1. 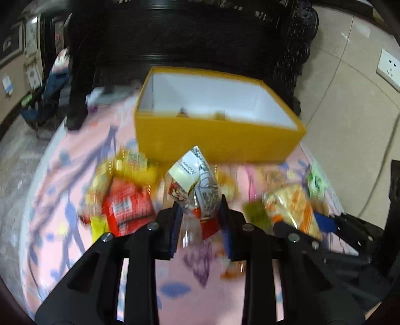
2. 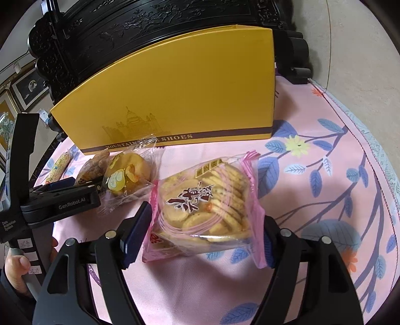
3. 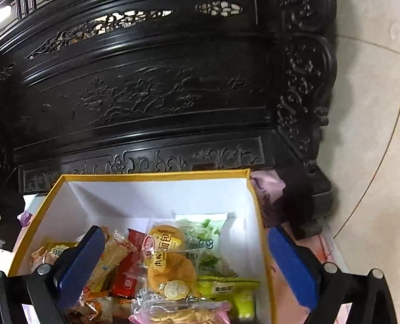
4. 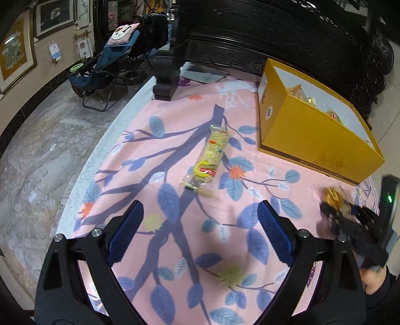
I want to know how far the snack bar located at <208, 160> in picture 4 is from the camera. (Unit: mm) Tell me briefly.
It's about 211 mm away.

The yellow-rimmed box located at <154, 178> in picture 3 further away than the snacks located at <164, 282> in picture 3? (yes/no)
Yes.

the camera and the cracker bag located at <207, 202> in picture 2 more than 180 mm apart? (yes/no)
No.

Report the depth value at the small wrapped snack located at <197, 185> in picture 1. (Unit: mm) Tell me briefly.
Close to 98 mm.

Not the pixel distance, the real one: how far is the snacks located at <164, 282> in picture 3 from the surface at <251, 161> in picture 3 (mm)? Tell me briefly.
I'd say 275 mm.

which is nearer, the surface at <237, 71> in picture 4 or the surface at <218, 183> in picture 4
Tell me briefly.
Pretty sure it's the surface at <218, 183> in picture 4.

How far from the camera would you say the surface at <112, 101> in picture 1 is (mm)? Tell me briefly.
It's roughly 412 mm from the lens.

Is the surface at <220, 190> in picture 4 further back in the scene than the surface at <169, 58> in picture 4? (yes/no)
No.

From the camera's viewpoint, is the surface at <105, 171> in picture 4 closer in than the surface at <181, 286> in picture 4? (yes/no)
No.

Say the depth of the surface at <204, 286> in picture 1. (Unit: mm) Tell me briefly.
Maybe 167 mm.

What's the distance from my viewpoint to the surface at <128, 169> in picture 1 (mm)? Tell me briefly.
Depth: 231 mm.

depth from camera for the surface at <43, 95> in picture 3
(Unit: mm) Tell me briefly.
278 mm.

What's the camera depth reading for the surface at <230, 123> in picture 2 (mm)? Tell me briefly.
About 155 mm.

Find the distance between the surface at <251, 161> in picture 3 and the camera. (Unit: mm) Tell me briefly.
379 mm from the camera.

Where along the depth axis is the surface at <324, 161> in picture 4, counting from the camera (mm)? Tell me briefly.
Its depth is about 221 mm.

